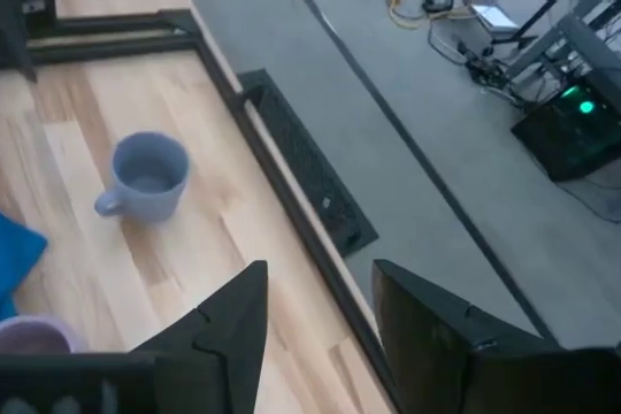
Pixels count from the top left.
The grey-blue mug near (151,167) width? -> 8.9 centimetres
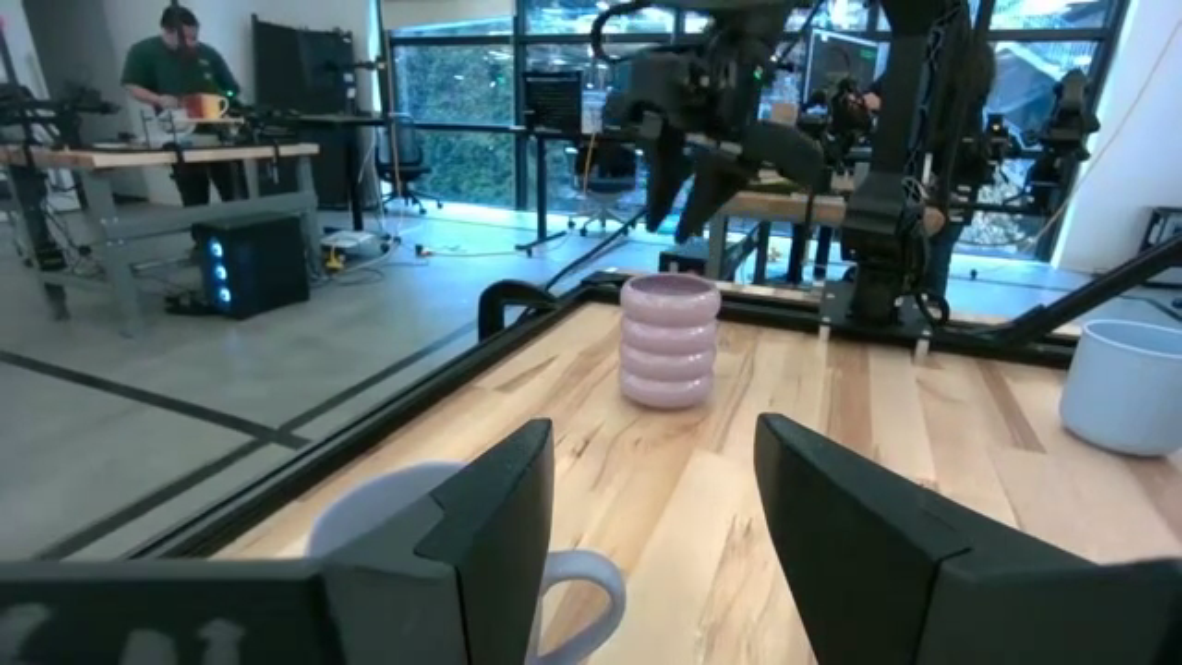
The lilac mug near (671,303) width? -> 8.2 centimetres
